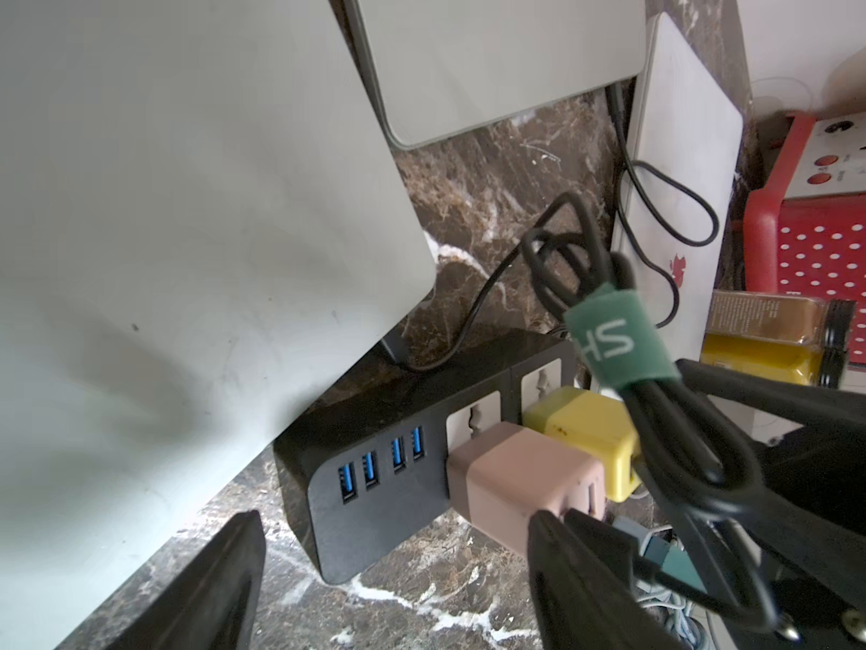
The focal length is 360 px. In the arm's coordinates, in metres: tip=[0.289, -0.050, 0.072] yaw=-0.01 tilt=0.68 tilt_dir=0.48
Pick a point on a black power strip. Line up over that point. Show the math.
Black power strip: at (369, 507)
Spot straight below the gripper: (334, 472)
Error right in the image ≈ 0.014 m
Error up in the image ≈ -0.017 m
Image right, in the arm's axes = (cos(yaw), sin(yaw)) = (cos(-0.01), sin(-0.01)) = (1.000, -0.010)
Image up, in the arm's axes = (-sin(yaw), cos(yaw)) = (0.010, 1.000)
Move = error right × image right + error up × image up = 0.014 × (1.000, -0.010) + (-0.017) × (0.010, 1.000) = (0.014, -0.017) m
Goal = tip + move = (0.289, -0.050) + (0.014, -0.017) = (0.303, -0.067) m
Distance to move = √(0.014² + (-0.017)²) = 0.022 m
Lined up before the move (within 0.02 m)? 0.022 ≥ 0.02, so no
